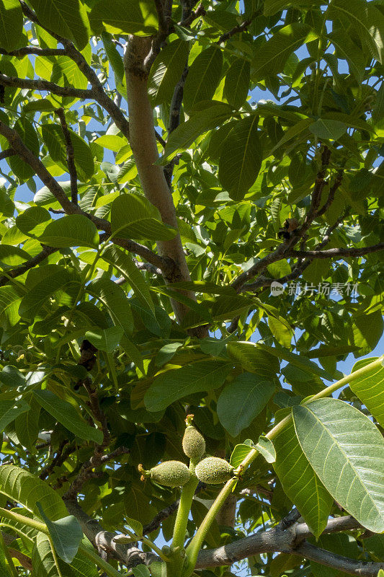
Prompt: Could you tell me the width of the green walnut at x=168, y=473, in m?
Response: around 0.015 m

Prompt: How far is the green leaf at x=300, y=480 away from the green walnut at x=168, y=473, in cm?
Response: around 8.2 cm

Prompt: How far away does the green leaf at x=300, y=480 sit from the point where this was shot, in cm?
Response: around 49.5 cm

